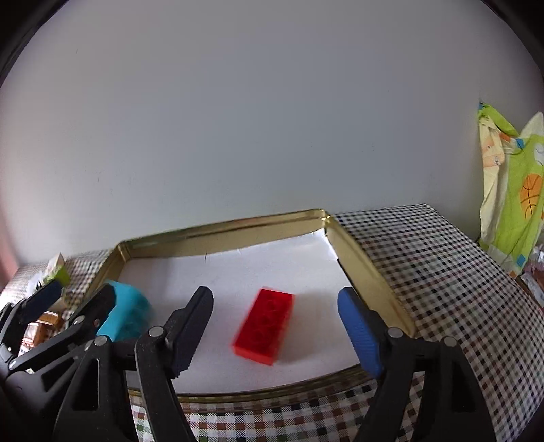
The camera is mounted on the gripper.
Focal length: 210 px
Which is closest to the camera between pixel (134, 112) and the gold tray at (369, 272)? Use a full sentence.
Between pixel (134, 112) and the gold tray at (369, 272), the one that comes first in depth is the gold tray at (369, 272).
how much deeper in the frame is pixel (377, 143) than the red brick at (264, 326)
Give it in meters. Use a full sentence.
Behind the red brick at (264, 326), at a greater camera distance, sits pixel (377, 143), by 0.150 m.
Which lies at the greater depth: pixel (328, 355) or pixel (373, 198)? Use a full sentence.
Measured from the camera, the farther of pixel (328, 355) and pixel (373, 198) is pixel (373, 198).
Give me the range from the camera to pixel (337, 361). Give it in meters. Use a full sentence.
From where the picture was taken, pixel (337, 361) is about 0.137 m away.
